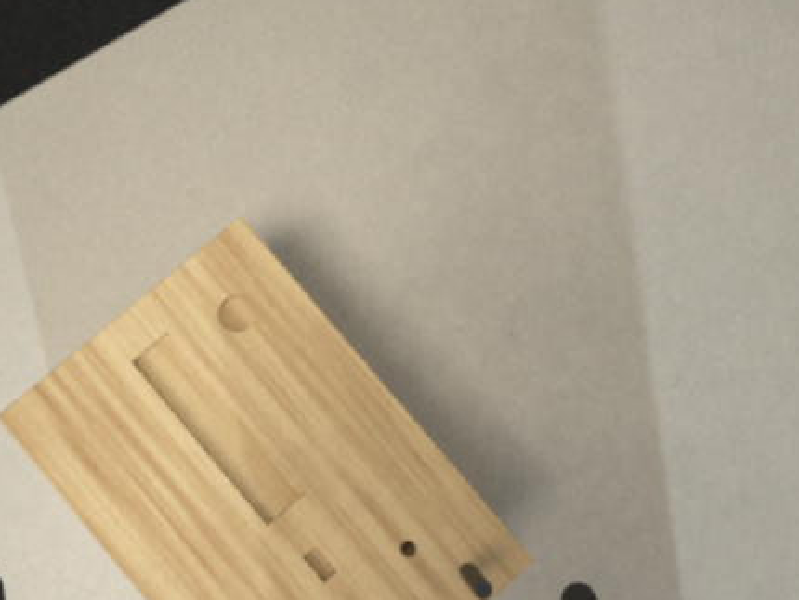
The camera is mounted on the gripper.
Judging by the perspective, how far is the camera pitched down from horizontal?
80°
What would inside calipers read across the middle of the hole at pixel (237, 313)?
1.4 cm
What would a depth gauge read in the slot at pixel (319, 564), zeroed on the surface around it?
0.5 cm
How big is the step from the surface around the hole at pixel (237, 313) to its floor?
0.4 cm
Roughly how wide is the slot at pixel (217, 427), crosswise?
1.8 cm
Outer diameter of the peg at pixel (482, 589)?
0.6 cm
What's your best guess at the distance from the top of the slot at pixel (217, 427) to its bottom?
0.5 cm
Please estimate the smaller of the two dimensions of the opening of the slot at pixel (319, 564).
0.6 cm
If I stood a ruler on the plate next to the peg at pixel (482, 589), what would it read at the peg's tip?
2.4 cm
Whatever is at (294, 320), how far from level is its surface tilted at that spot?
0°
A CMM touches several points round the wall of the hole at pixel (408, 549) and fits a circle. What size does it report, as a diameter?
0.6 cm
